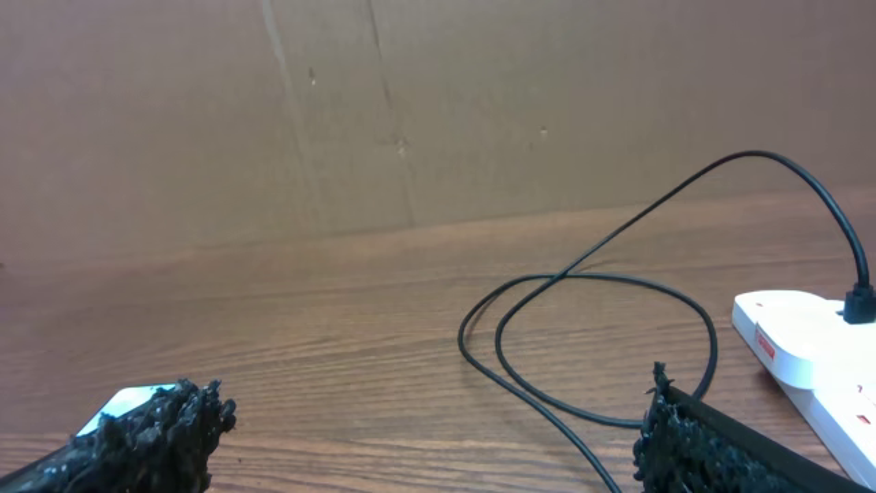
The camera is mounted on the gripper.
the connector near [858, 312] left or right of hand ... Right
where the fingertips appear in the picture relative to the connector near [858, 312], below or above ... Below
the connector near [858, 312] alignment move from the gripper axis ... Right by 24.3 centimetres and down by 7.0 centimetres
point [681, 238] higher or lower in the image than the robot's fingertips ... Higher
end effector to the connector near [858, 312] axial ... 14.4 centimetres
